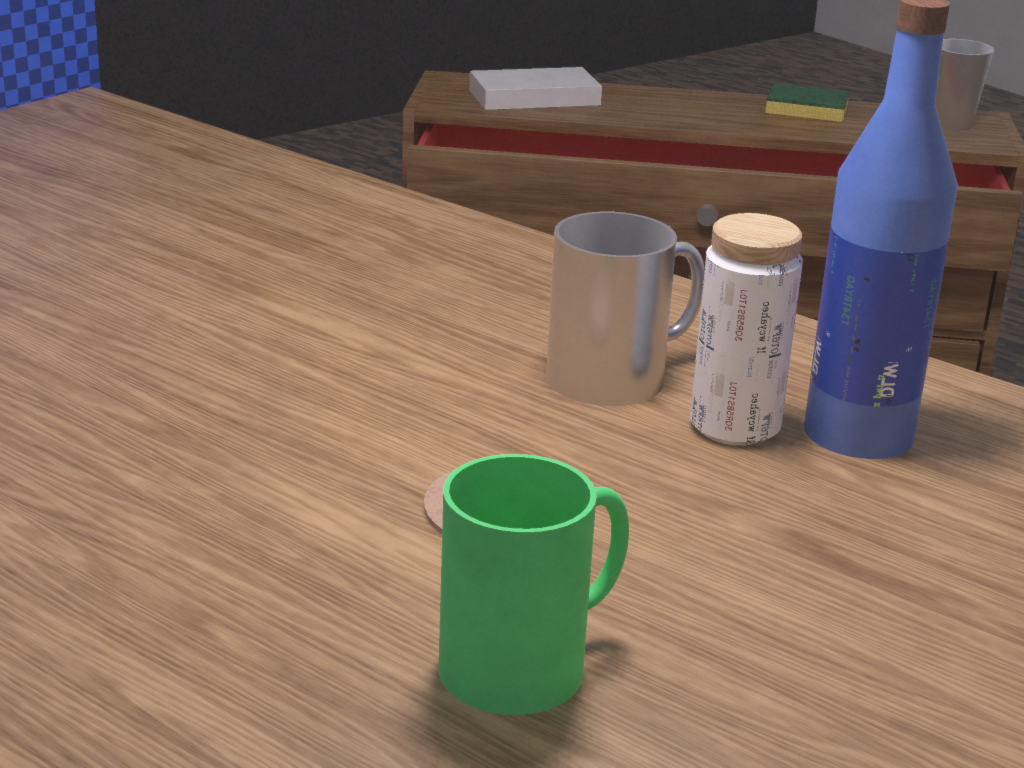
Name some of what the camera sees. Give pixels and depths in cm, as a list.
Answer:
- bottle (886, 257): 106.9 cm

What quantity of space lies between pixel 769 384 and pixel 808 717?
11.69 inches

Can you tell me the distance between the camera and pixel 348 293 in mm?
1344

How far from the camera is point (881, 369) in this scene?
110.4 centimetres

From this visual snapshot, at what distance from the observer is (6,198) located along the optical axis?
4.915ft

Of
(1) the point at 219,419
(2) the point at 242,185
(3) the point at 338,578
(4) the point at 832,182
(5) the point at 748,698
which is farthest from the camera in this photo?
(4) the point at 832,182

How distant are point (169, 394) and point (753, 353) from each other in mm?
405

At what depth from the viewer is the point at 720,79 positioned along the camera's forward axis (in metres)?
4.574

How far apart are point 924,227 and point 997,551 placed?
8.16 inches

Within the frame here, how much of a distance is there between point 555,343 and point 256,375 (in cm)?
21.6

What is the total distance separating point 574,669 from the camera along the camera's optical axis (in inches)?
34.65

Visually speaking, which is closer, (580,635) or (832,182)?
(580,635)

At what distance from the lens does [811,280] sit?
221.7 cm

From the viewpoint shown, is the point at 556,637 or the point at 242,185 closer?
the point at 556,637

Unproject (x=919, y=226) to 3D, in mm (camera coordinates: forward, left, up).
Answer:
(1060, -257, 99)

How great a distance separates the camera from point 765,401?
44.29 inches

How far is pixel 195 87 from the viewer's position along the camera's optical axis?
3804 mm

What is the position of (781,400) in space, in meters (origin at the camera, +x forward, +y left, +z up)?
(1.137, -0.182, -0.011)
